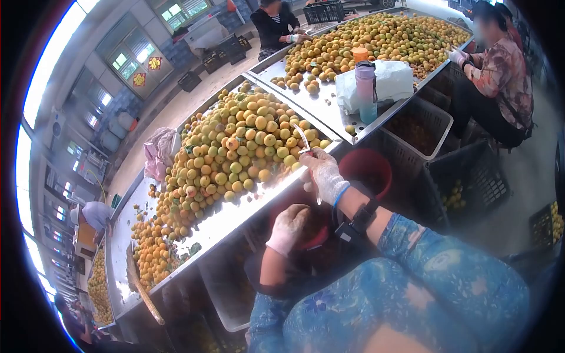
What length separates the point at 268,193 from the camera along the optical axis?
659 millimetres

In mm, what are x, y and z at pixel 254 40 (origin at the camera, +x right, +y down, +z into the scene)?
(-786, -2589, 2781)

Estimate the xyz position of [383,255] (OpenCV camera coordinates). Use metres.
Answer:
(0.175, 0.160, 0.303)

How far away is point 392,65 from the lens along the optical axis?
52.9cm

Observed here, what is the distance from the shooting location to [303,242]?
2.610ft

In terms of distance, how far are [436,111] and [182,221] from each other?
141.6cm

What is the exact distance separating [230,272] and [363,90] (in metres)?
1.006

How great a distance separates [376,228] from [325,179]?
140mm

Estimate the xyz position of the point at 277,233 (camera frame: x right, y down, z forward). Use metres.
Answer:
(-0.036, 0.125, 0.364)

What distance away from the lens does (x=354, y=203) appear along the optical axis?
336 millimetres

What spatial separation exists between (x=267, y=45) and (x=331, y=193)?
64.65 inches

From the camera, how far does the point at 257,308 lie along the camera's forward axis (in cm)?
28.6

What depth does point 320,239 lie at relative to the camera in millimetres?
838

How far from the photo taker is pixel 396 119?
1005 mm

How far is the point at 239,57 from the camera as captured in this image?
8.240 feet

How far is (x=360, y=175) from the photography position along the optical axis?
0.868 meters

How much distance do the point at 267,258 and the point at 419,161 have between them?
760 millimetres
